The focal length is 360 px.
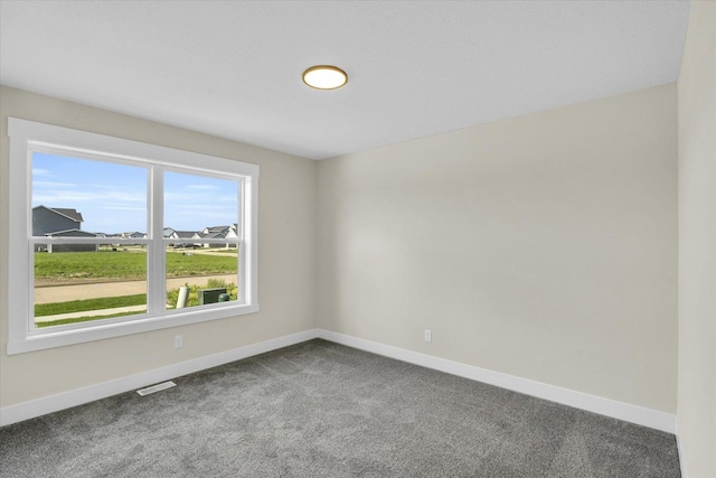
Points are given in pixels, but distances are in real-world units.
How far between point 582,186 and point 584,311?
1010mm

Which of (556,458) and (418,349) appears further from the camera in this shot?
(418,349)

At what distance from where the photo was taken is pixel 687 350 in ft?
6.37

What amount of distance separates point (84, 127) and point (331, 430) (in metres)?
3.15

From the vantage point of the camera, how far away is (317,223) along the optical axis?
5082mm

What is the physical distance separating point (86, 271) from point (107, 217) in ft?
1.65

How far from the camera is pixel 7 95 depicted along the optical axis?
8.75 feet

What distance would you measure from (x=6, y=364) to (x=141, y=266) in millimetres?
1175

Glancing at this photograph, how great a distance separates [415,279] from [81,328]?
3.16m

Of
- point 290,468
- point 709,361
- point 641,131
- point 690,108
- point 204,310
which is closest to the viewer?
point 709,361

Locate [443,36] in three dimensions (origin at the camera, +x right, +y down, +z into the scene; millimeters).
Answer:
(474, -1120, 2000)

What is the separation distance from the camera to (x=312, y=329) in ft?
16.5

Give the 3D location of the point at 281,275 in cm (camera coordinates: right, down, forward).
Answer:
(-98, 47, 462)

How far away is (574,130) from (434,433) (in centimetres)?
261

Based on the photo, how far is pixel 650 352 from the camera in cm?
263

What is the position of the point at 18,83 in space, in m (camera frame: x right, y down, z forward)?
(-2.46, -1.13, 2.62)

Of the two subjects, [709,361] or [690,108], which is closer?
[709,361]

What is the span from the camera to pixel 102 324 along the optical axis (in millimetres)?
3209

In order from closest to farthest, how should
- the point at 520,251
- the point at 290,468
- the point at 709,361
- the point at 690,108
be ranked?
the point at 709,361
the point at 690,108
the point at 290,468
the point at 520,251

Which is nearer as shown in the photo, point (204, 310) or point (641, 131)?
point (641, 131)

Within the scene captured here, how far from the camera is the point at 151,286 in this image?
3531 mm

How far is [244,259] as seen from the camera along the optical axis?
4.34 meters

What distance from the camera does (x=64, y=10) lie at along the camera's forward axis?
1.79 metres
